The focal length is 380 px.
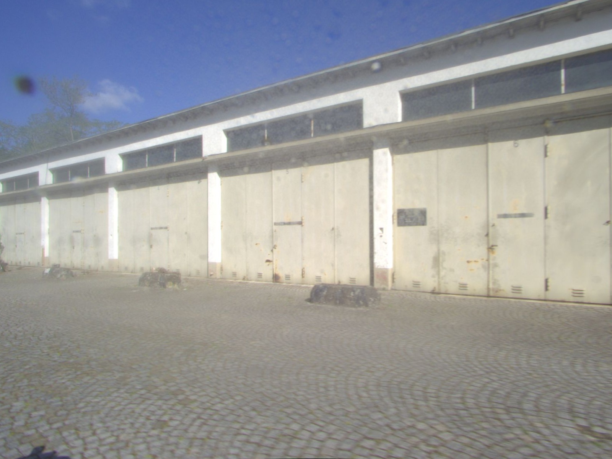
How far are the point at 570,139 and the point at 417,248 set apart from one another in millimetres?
3742

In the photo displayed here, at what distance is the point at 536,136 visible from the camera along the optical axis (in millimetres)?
7826

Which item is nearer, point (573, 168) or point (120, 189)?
point (573, 168)

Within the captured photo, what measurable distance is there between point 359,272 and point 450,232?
251cm

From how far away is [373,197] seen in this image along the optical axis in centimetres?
974

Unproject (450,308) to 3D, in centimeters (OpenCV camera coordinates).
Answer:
(293, 154, 759)

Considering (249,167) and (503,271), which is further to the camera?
(249,167)

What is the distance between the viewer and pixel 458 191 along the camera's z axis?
8.63 metres

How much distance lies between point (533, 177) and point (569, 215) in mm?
989

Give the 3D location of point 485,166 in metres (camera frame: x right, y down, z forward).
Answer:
(4.00, -1.35, 8.32)

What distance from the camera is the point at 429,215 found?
29.3ft

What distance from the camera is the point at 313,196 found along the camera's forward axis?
35.2 ft

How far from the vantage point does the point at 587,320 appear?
6.45 m

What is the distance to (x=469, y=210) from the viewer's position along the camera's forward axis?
334 inches

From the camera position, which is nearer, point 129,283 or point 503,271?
point 503,271

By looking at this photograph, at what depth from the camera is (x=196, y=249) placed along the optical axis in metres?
13.3

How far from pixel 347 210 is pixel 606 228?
5.54m

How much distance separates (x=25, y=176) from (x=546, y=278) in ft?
80.5

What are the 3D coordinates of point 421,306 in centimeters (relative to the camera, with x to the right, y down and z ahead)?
(240, 154, 776)

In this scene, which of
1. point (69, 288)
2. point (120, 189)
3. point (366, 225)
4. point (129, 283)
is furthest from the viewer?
point (120, 189)

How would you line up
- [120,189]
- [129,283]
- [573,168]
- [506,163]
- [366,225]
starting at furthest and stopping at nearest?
[120,189], [129,283], [366,225], [506,163], [573,168]

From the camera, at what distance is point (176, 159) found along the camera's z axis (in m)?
14.1

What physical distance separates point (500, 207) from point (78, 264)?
58.2ft
